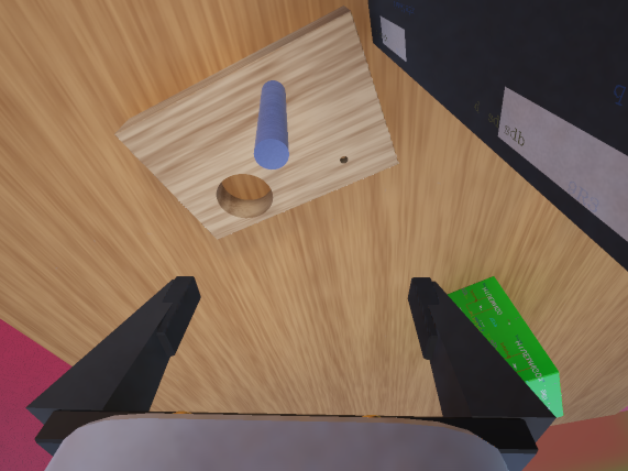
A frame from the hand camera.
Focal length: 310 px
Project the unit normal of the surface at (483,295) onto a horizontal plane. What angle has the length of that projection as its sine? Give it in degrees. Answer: 90
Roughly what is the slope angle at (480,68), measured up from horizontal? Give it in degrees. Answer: 90
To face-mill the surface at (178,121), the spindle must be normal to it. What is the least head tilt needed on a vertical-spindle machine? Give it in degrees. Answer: 0
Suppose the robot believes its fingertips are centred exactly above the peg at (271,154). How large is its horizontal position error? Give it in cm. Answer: 3
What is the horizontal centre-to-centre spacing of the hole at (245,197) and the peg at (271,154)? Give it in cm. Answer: 7
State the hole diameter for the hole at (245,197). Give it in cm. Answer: 4
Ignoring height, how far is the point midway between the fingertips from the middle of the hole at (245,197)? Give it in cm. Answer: 5
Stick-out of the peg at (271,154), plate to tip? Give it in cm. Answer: 7
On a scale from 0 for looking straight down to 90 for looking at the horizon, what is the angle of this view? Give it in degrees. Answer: 44
